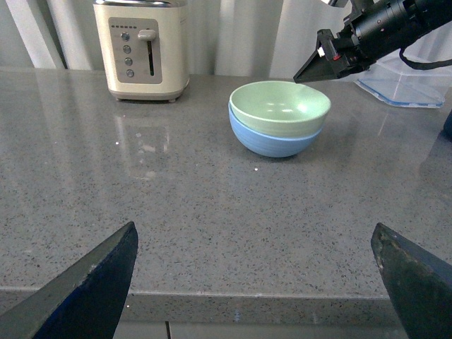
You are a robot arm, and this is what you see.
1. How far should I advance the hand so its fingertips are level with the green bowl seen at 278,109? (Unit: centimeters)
~36.9 centimeters.
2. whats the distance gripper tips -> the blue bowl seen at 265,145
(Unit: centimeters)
~28.0 centimeters.
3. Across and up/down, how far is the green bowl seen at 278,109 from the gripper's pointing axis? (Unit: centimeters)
Right by 7.7 centimeters; down by 6.8 centimeters.
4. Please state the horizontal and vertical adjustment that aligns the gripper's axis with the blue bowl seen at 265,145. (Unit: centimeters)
Right by 4.4 centimeters; down by 8.4 centimeters.
